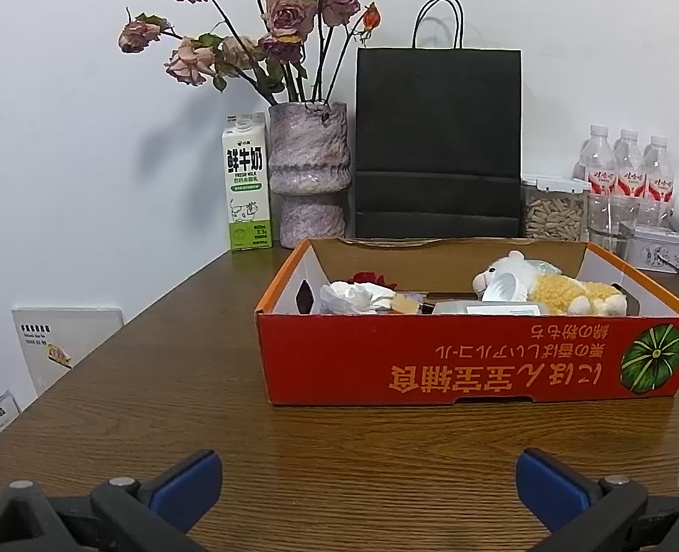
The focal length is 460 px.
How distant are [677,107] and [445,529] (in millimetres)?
869

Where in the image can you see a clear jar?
(554,212)

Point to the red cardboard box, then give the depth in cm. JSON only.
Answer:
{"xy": [473, 358], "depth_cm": 29.7}

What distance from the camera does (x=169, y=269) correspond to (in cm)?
95.7

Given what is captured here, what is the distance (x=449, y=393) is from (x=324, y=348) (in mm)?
92

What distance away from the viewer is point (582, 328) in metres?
0.28

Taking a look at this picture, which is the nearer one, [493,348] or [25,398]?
[493,348]

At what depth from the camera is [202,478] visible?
0.12 metres

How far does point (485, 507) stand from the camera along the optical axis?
0.22 m

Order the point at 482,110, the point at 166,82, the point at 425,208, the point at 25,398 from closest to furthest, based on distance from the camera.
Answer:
1. the point at 482,110
2. the point at 425,208
3. the point at 166,82
4. the point at 25,398

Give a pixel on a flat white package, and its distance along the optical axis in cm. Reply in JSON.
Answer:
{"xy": [498, 310], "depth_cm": 31.0}

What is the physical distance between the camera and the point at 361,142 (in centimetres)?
70.3

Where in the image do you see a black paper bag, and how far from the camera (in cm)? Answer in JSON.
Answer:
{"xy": [437, 141], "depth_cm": 68.0}

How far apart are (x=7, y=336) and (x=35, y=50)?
0.81m

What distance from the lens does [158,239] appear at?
0.94 meters

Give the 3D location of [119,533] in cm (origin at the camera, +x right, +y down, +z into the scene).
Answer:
(-4.3, 4.7, 7.1)

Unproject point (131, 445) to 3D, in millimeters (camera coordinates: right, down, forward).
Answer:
(-147, 113, 285)

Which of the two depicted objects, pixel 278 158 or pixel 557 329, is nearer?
pixel 557 329

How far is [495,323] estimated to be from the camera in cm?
28.6

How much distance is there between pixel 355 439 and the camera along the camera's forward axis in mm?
284

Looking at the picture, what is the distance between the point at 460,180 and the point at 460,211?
4.9cm

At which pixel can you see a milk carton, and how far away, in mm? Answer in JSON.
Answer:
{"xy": [248, 184], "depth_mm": 768}

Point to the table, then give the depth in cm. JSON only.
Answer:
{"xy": [374, 457], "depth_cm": 26.7}
